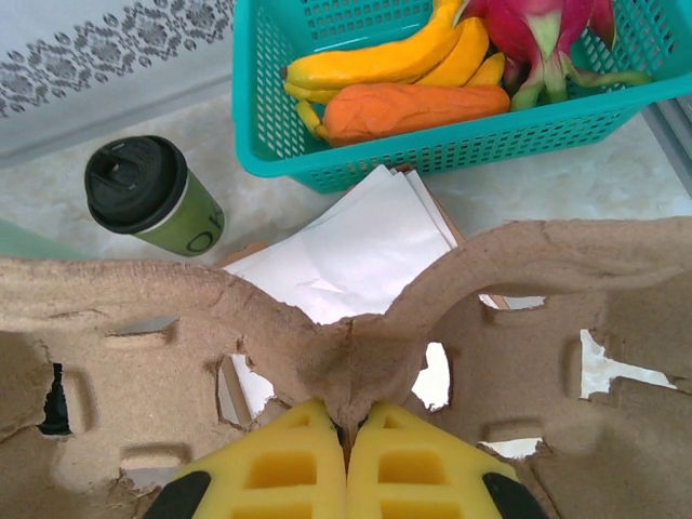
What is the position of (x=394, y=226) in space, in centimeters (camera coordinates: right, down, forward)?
(4.0, -3.1, 35.3)

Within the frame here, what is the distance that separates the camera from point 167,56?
0.504 m

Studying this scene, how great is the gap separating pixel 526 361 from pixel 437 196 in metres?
0.315

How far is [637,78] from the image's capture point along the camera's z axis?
0.329 metres

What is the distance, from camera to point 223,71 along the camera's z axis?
20.79 inches

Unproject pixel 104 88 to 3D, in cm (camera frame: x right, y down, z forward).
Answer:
(-30.2, -21.9, 52.5)

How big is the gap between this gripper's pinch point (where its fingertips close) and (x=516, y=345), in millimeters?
46

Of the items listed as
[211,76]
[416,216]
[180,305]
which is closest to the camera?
[180,305]

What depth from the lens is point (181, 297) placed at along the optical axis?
0.252 ft

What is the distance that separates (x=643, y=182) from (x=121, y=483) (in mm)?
429

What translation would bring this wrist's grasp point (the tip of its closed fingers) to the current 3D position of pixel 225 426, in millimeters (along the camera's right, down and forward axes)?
(-32, 7, 16)

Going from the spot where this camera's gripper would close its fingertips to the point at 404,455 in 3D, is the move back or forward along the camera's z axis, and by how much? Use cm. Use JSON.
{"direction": "back", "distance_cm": 2.3}

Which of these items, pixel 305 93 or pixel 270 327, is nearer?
pixel 270 327

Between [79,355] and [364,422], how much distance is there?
0.071 metres

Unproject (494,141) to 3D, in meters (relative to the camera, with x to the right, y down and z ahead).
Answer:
(0.121, -0.100, 0.346)

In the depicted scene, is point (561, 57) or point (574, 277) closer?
point (574, 277)

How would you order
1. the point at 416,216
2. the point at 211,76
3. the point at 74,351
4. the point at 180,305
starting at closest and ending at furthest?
the point at 180,305, the point at 74,351, the point at 416,216, the point at 211,76

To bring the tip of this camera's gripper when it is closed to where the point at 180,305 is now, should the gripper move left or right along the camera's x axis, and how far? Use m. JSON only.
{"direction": "left", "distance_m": 0.032}

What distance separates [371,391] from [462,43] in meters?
0.414

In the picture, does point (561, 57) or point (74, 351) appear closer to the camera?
point (74, 351)

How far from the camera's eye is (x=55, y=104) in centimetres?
53.2

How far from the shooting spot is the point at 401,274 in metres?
0.344

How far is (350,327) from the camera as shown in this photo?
85mm

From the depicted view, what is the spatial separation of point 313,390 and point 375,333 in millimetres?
17

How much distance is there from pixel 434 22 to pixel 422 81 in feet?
0.175

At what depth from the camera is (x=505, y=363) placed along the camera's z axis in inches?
4.21

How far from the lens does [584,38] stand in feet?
1.298
